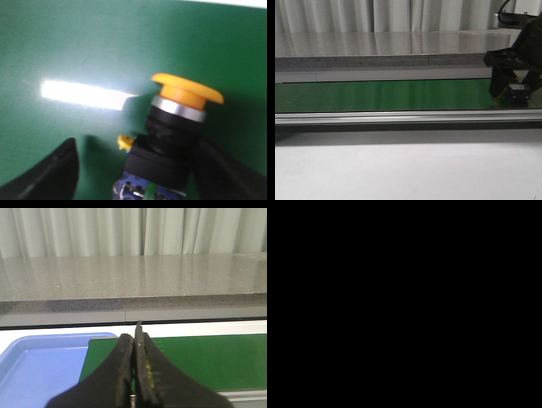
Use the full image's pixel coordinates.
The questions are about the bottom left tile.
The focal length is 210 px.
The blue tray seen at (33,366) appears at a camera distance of 458 mm.
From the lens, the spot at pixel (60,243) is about 1043 mm away.
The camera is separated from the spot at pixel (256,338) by 426 mm.
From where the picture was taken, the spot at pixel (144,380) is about 69 mm away.
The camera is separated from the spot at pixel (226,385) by 317 mm.
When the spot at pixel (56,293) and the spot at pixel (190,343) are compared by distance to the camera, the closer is the spot at pixel (190,343).
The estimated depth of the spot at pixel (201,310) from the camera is 612 mm.
